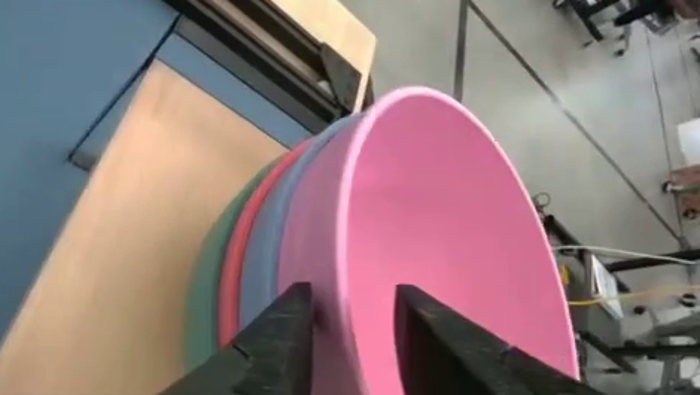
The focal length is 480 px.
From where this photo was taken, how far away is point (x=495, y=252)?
Approx. 219 millimetres
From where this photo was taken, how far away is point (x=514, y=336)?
Approx. 206 millimetres
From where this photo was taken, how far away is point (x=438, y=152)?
Approx. 201 millimetres
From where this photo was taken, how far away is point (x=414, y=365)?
Approx. 90 millimetres
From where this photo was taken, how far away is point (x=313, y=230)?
Approx. 117 millimetres
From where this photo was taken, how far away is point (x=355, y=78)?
Approx. 586 millimetres
